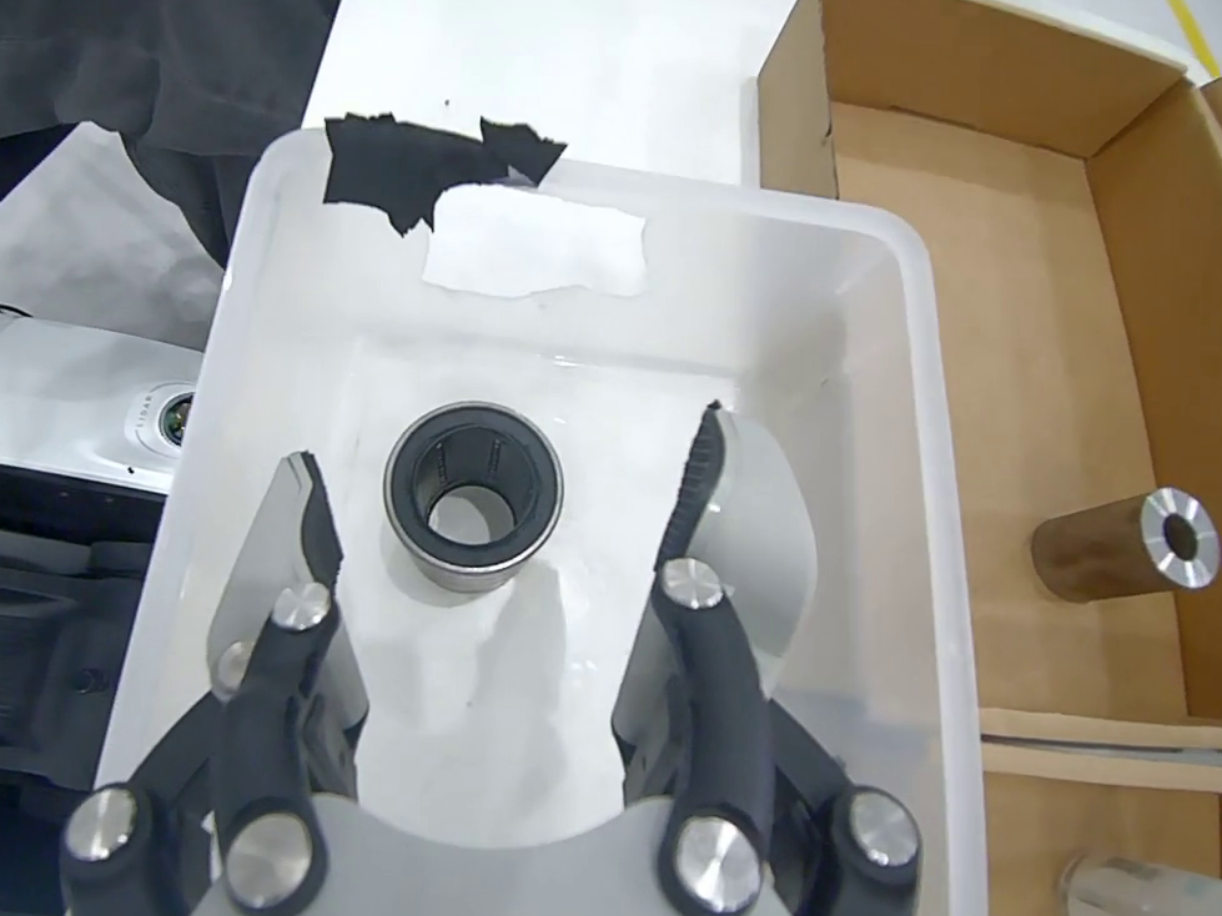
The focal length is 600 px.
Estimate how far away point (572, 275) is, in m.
0.214
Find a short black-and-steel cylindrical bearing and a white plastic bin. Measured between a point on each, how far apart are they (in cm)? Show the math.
Short black-and-steel cylindrical bearing: pixel (471, 563), depth ≈ 16.9 cm
White plastic bin: pixel (926, 414), depth ≈ 16.2 cm
Gap in the image plane ≈ 13.3 cm
Depth gap = 16.9 - 16.2 = 0.7 cm
Distance = sqrt(gap in the image plane^2 + depth gap^2) = sqrt(13.3^2 + 0.7^2) = 13.3 cm
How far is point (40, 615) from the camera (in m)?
0.497
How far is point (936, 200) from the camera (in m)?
0.307
